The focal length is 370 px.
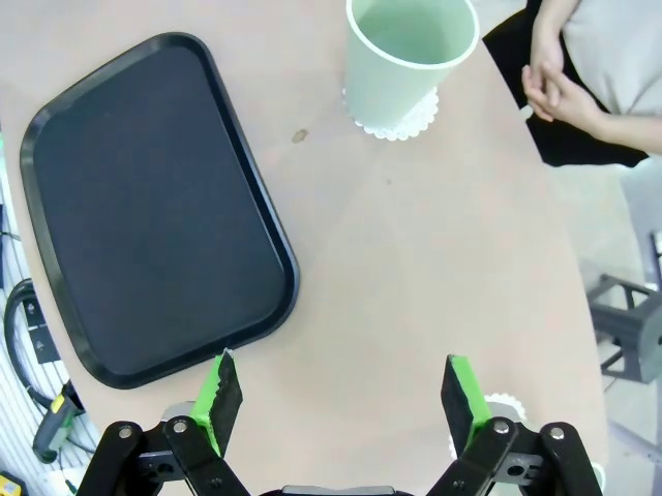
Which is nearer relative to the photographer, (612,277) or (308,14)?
(308,14)

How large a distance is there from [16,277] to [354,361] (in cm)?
58.1

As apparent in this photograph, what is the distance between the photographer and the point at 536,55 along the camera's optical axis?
427mm

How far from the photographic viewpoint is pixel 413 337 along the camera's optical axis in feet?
1.190

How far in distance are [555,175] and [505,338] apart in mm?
1169

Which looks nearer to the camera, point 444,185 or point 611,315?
point 444,185

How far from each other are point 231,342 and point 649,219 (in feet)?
6.025

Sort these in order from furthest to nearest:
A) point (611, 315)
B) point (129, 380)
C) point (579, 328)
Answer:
point (611, 315)
point (579, 328)
point (129, 380)

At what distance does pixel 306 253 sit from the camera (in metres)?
0.354

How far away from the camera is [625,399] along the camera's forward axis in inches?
51.83

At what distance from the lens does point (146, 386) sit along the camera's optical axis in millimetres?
349

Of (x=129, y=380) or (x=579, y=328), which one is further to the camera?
(x=579, y=328)

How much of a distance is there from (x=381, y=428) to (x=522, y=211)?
0.276 meters

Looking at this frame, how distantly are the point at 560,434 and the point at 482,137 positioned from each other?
0.345 metres

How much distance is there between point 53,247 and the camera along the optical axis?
1.101 ft

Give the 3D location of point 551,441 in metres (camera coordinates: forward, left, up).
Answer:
(0.078, -0.057, -0.047)

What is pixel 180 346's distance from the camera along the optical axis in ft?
1.134

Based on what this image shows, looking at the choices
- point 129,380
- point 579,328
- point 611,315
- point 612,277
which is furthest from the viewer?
point 612,277

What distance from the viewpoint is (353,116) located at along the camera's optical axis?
1.144ft

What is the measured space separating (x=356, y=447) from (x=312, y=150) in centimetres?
31.0

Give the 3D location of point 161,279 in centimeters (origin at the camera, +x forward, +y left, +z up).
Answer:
(34.4, 17.0, -1.8)

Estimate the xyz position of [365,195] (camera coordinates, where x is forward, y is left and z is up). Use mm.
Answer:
(355, -31, 63)

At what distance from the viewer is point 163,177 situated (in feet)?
1.118
